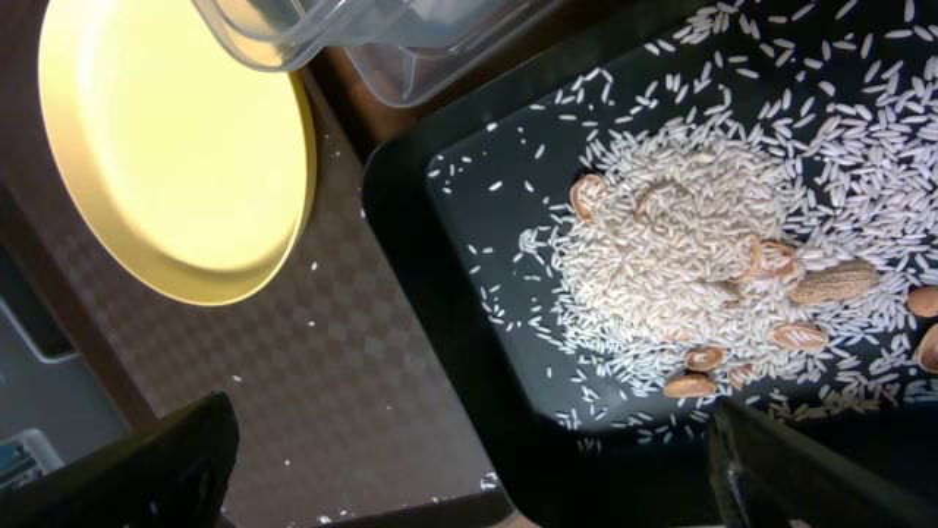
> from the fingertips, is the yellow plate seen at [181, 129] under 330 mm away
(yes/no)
Yes
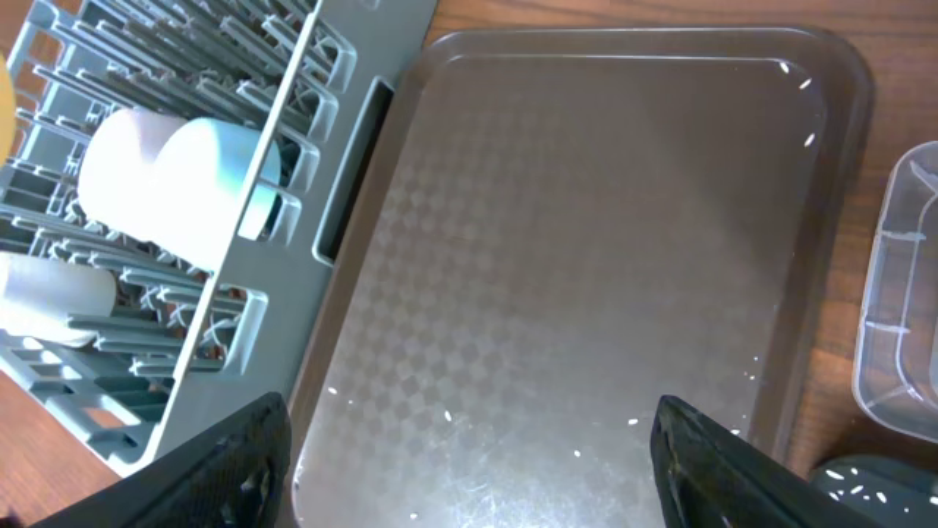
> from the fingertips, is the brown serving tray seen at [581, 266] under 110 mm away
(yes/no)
No
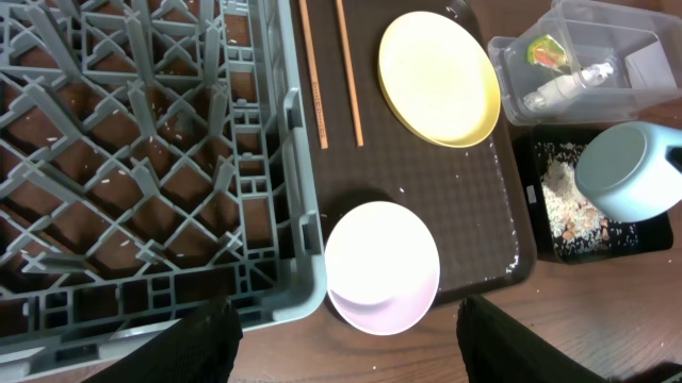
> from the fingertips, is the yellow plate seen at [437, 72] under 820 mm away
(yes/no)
Yes
